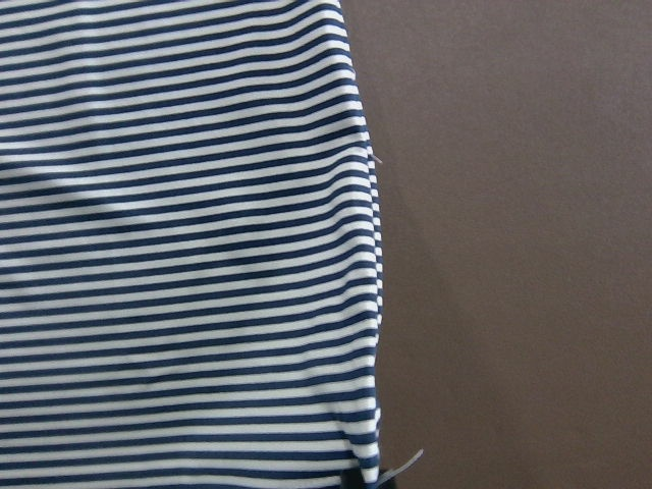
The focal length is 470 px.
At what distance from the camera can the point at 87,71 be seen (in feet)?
0.658

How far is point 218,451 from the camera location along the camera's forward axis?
0.180 m

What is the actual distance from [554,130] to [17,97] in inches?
8.94

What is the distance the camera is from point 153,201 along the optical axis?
19.4 cm

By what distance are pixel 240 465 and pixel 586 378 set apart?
13.9 cm

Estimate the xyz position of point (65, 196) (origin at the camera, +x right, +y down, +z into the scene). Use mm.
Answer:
(-108, -19, 195)

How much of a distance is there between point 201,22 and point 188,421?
0.164m

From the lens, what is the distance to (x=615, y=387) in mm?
187

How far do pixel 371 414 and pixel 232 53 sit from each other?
6.12 inches

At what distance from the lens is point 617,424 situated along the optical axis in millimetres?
186

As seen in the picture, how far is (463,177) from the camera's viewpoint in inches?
7.62

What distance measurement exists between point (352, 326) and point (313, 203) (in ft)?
0.171

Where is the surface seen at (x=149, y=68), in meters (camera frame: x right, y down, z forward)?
(-0.076, -0.074, 0.200)

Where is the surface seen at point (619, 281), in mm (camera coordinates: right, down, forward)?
(118, 16, 189)

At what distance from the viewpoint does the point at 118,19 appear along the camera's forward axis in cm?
20.2

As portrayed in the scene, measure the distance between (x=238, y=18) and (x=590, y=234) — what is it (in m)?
0.171

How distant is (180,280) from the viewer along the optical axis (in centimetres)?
19.1

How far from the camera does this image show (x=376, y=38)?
198mm
